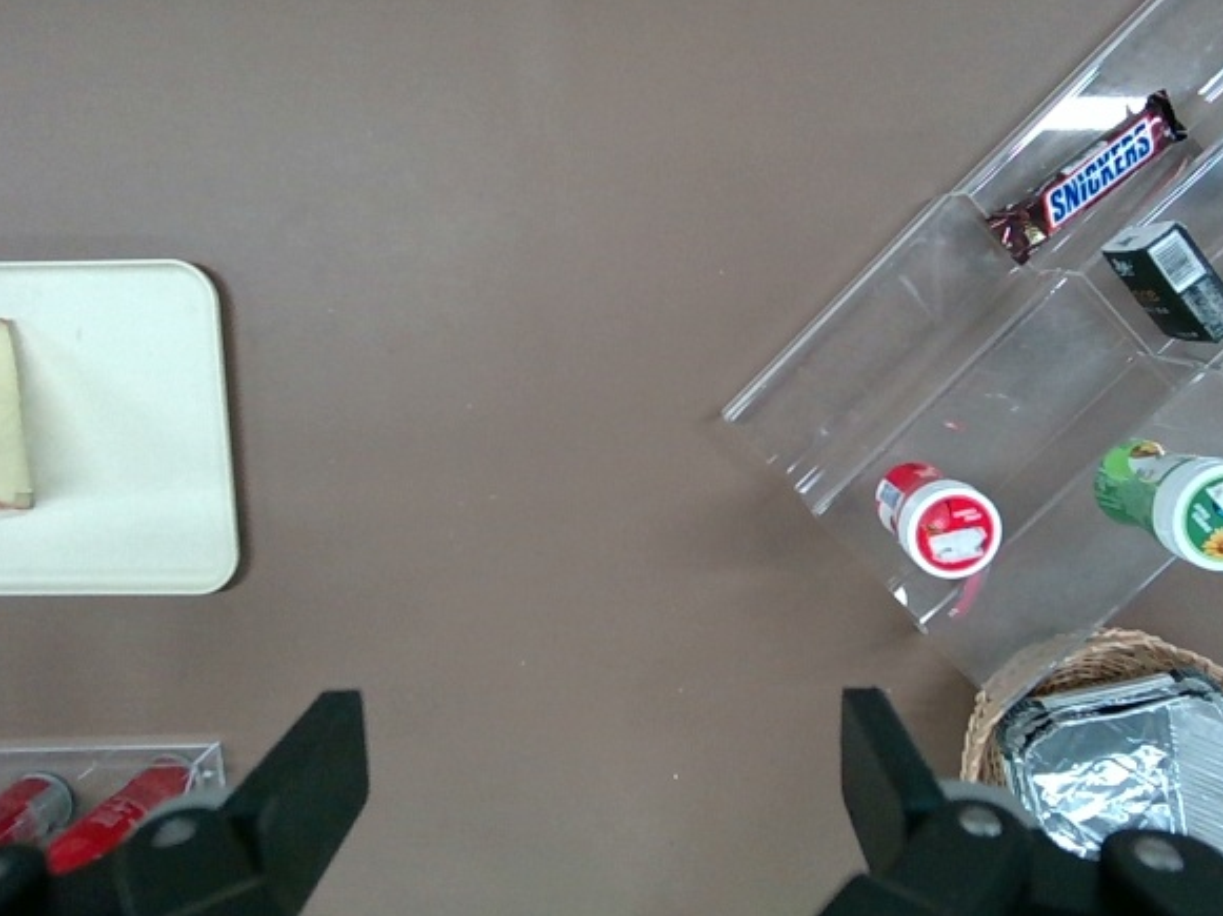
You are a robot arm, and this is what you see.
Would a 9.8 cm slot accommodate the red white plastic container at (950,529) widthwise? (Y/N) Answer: Y.
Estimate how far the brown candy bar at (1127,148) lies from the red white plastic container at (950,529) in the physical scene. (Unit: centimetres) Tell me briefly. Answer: Approximately 28.6 cm.
